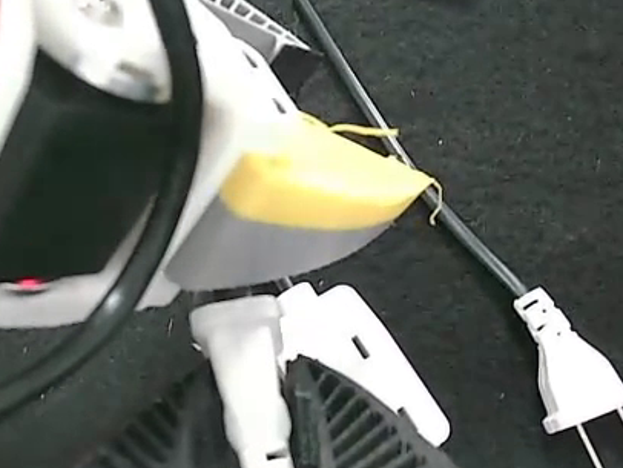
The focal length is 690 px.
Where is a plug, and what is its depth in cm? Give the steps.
Pixel: (582, 387)
Endpoints: (547, 412), (605, 357)
Apparent size = √((605 - 547)² + (412 - 357)²) = 80 px
True size ≈ 2.1 cm
Distance = focal length × true size / apparent size = 690 × 2.1 / 80 = 18.1 cm
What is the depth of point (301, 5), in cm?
24.2
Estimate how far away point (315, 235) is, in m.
0.11
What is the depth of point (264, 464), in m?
0.12
